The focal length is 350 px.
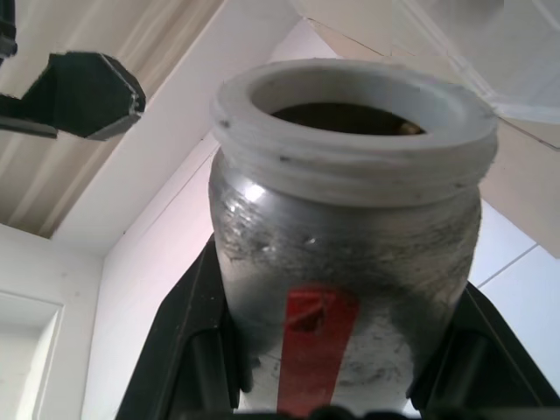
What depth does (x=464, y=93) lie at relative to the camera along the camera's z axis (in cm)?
5.8

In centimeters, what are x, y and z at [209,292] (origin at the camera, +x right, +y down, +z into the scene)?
(-1.3, 1.6, 6.6)

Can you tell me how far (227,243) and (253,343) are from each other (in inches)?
0.75

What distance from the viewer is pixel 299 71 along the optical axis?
0.060 m

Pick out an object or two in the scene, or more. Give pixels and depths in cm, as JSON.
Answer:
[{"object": "jar", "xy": [349, 263], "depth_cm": 5.3}]

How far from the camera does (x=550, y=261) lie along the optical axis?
532 mm

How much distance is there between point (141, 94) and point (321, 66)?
88mm

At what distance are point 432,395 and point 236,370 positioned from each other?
3.8 centimetres

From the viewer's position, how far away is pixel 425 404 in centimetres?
6.6

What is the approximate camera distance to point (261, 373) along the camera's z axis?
0.064 m

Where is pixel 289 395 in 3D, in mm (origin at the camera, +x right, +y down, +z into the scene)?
(2, 35, 65)

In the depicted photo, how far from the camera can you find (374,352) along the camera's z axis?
0.188 ft

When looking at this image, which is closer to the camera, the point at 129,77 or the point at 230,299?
the point at 230,299

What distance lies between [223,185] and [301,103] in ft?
0.071

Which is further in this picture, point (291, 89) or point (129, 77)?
point (129, 77)

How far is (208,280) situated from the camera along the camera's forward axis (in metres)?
0.069

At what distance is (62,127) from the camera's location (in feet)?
0.483
